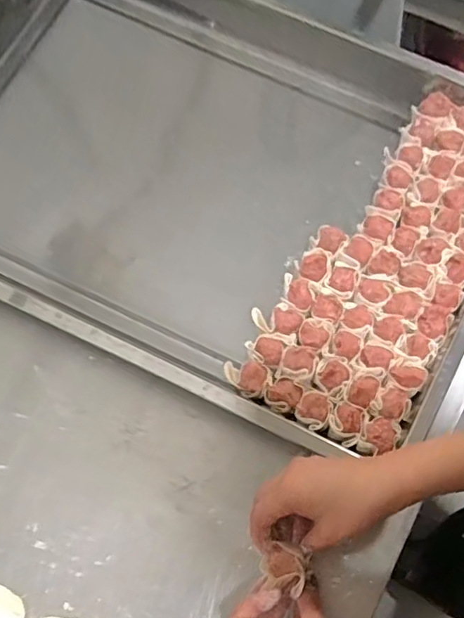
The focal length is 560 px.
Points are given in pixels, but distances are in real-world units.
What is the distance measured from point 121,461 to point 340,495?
21.6cm

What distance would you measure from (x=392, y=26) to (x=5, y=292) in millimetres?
612

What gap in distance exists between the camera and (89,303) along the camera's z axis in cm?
58.0

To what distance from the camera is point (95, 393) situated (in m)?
0.54

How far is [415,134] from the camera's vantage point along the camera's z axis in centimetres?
55.4

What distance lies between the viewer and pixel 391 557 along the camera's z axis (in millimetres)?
430

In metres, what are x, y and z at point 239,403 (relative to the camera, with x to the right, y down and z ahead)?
(0.009, 0.083, 0.462)

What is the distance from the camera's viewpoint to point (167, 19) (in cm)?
70.3

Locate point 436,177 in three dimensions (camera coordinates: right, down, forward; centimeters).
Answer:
(19.6, -11.6, 53.9)

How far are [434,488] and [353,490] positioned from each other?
5.8cm

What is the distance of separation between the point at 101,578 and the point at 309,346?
266mm

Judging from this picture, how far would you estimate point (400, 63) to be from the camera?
0.58 m

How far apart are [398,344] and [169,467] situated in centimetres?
23.1

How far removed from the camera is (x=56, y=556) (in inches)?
18.96

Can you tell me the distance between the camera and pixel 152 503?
48.6 cm

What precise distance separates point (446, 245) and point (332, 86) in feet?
0.73

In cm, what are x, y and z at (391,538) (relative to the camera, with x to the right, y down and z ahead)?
(13.6, 19.9, 43.6)

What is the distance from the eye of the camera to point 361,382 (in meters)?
0.47
